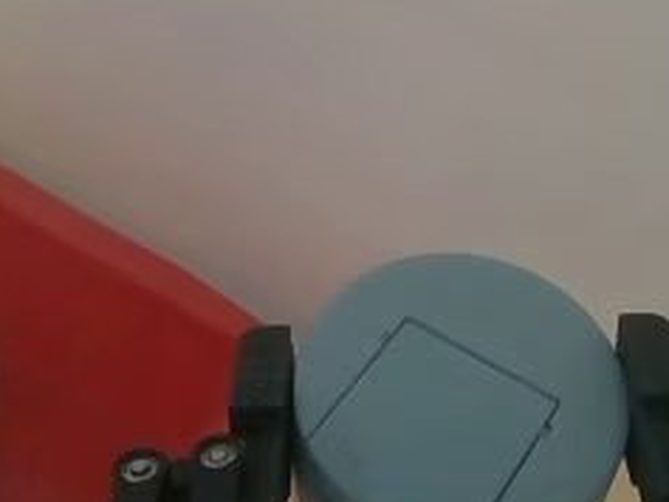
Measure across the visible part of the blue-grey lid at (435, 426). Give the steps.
Real size: about 4.6 cm
Endpoints: (299, 437), (625, 412)
Apparent size = sqrt((625 - 299)^2 + (437 - 412)^2) = 327 px
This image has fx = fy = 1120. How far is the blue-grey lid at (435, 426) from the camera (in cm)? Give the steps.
Distance = focal length * real size / apparent size = 1120 * 4.6 / 327 = 15.8 cm
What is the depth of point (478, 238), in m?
0.399
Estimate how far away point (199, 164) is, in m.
0.441
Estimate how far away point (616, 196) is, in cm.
36.9
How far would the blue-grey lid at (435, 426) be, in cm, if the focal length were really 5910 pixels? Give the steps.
Distance = focal length * real size / apparent size = 5910 * 4.6 / 327 = 83.1 cm
